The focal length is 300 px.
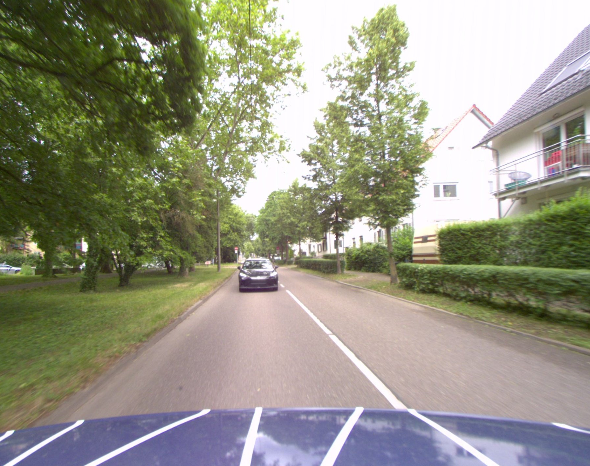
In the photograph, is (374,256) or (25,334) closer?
(25,334)

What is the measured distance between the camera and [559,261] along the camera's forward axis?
9421 millimetres

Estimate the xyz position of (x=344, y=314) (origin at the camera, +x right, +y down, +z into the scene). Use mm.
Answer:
(1291, 2267, 8308)

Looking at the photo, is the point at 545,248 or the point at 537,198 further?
the point at 537,198

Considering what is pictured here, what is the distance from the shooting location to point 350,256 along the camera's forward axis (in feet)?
90.4

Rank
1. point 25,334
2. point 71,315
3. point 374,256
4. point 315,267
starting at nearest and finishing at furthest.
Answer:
1. point 25,334
2. point 71,315
3. point 374,256
4. point 315,267

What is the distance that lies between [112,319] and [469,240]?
1325cm

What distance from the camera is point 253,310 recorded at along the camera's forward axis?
9.12 m

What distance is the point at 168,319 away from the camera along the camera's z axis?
23.3 ft

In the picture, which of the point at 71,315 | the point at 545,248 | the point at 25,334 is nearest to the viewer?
the point at 25,334

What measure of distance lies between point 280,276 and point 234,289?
9.37m

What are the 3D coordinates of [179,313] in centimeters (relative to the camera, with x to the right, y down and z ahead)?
(-326, 222, 778)

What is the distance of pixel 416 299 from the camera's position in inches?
394

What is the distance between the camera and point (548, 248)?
9.78m

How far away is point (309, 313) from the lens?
8.52 m

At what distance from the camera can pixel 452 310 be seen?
8217 mm

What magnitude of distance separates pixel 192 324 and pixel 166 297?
190 inches

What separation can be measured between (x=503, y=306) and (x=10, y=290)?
21.0 m

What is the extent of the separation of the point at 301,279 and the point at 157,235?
32.3 ft

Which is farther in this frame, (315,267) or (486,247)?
(315,267)

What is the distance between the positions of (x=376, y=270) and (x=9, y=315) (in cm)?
2036

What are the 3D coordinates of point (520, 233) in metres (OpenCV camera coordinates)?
(7.31, 0.09, 10.89)

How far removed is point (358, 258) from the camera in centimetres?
2580
